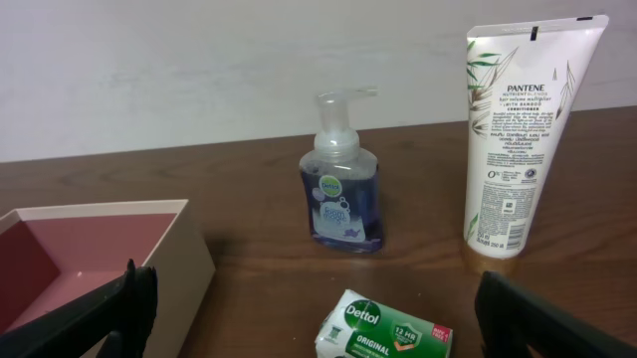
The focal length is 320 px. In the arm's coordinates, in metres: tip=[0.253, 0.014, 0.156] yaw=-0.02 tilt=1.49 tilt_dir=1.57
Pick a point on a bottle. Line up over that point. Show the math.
Bottle: at (339, 165)
Spot straight below the gripper: below the image
Error right in the image ~ 0.009 m
Error up in the image ~ 0.193 m
Image right, in the arm's axes = (cos(yaw), sin(yaw)) = (cos(-0.02), sin(-0.02)) = (1.000, -0.020)
Image up, in the arm's axes = (-sin(yaw), cos(yaw)) = (0.020, 1.000)
Move = error right * image right + error up * image up = 0.009 * (1.000, -0.020) + 0.193 * (0.020, 1.000) = (0.013, 0.193) m
Goal = tip + move = (0.253, 0.014) + (0.013, 0.193) = (0.266, 0.207) m
Distance to move = sqrt(0.013**2 + 0.193**2) = 0.193 m
Lined up to begin with (within 0.02 m)? 0.193 >= 0.02, so no
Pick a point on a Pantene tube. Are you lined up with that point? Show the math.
Pantene tube: at (528, 56)
Spot straight below the gripper: below the image
Error right in the image ~ 0.141 m
Error up in the image ~ 0.156 m
Image right, in the arm's axes = (cos(yaw), sin(yaw)) = (cos(-0.02), sin(-0.02)) = (1.000, -0.020)
Image up, in the arm's axes = (-sin(yaw), cos(yaw)) = (0.020, 1.000)
Move = error right * image right + error up * image up = 0.141 * (1.000, -0.020) + 0.156 * (0.020, 1.000) = (0.144, 0.153) m
Goal = tip + move = (0.253, 0.014) + (0.144, 0.153) = (0.397, 0.167) m
Distance to move = sqrt(0.144**2 + 0.153**2) = 0.210 m
Lined up (within 0.02 m)? 0.210 >= 0.02, so no
